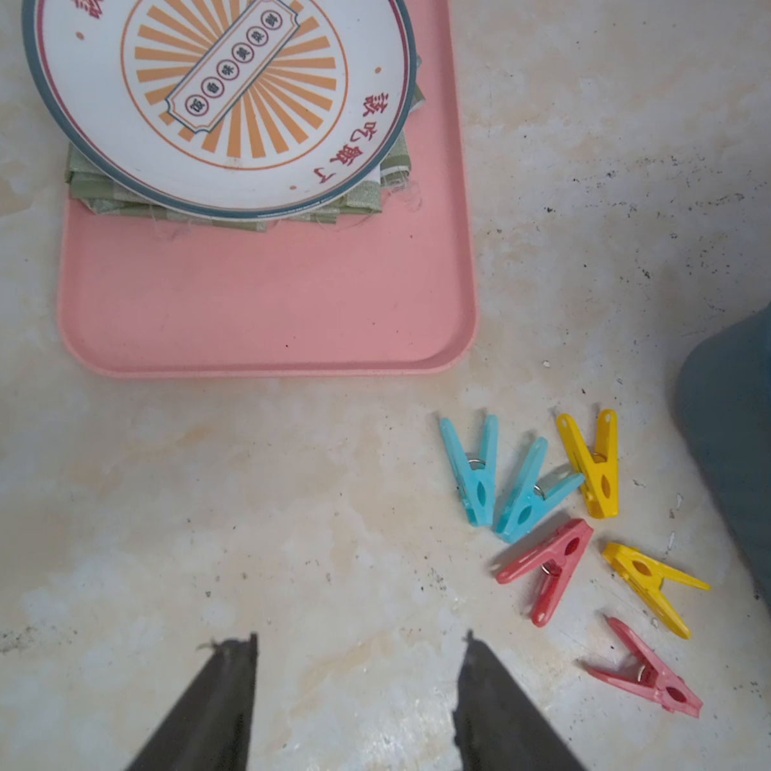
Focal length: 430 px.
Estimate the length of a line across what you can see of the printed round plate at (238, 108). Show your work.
Actual size: about 17.8 cm
Edge pixels: (49, 109), (408, 109)
Size in the image = 408 - 49 = 359 px
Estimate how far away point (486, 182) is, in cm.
26.4
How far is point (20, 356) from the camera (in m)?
0.220
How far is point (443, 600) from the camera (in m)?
0.219
